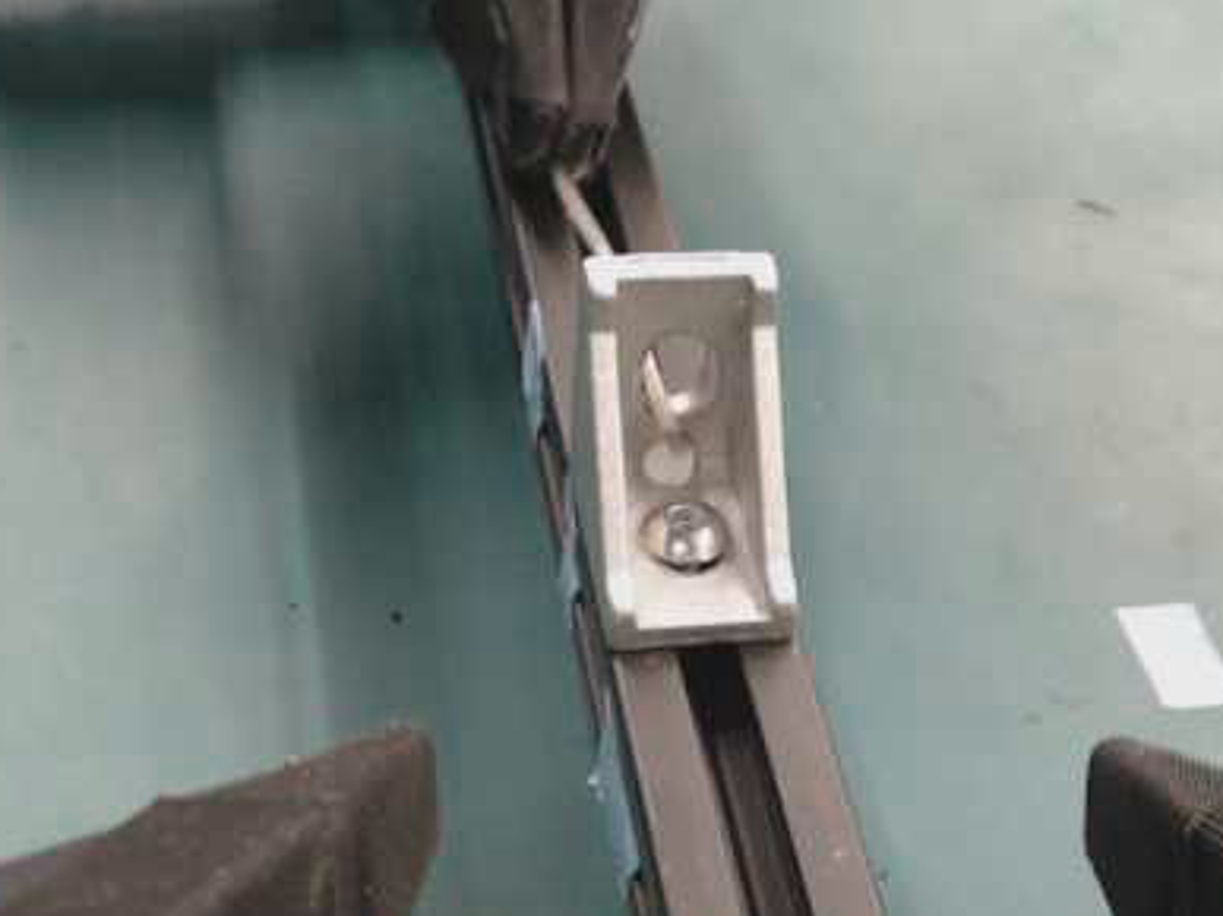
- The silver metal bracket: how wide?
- About 21 millimetres.
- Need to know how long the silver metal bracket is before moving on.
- About 38 millimetres.
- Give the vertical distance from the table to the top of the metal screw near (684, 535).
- About 40 millimetres.
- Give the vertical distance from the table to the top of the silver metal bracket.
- About 62 millimetres.
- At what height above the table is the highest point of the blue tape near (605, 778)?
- About 28 millimetres.
